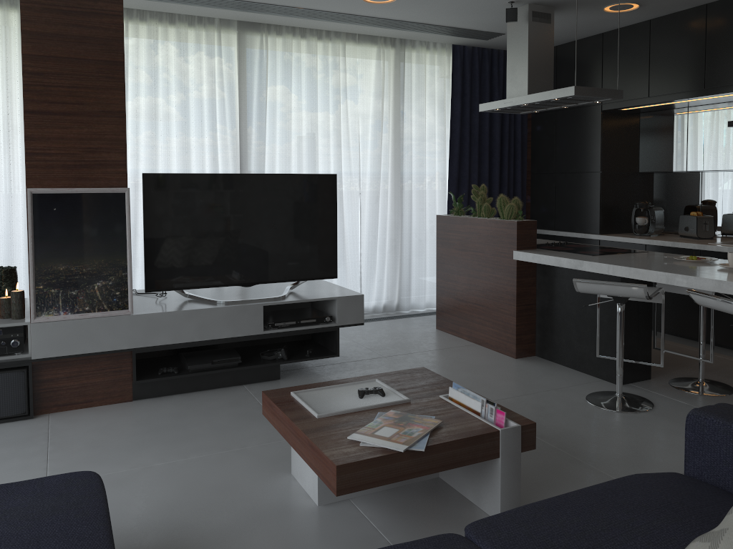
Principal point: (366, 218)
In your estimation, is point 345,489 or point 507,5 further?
point 507,5

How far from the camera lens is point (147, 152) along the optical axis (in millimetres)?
4975

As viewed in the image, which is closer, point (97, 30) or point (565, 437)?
point (565, 437)

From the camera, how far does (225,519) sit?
231 centimetres

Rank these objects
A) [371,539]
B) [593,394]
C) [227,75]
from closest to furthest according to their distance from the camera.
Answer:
[371,539] < [593,394] < [227,75]

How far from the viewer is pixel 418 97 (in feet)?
19.6

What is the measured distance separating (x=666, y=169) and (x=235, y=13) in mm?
3904

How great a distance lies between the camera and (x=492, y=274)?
462 centimetres

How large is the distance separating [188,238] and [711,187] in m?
4.35

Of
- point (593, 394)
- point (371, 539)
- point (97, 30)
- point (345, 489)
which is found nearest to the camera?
point (345, 489)

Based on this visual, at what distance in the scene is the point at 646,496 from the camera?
5.96 ft

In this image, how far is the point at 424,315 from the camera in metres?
5.85

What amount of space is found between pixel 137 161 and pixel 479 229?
8.84 feet

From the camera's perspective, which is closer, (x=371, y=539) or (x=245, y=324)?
(x=371, y=539)

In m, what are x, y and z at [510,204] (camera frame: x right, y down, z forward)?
(1.02, -0.09, 4.47)

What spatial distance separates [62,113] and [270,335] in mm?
1706

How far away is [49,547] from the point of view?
1574 millimetres

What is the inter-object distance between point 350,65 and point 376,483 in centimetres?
426

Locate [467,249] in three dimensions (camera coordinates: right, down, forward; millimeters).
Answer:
(778, 240, 4894)

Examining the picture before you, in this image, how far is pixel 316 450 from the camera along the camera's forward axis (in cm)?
212

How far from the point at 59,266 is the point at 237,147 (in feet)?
7.12

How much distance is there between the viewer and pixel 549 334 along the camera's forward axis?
4.35 meters

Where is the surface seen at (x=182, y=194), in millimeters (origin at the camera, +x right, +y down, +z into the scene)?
(-1098, -140, 3780)
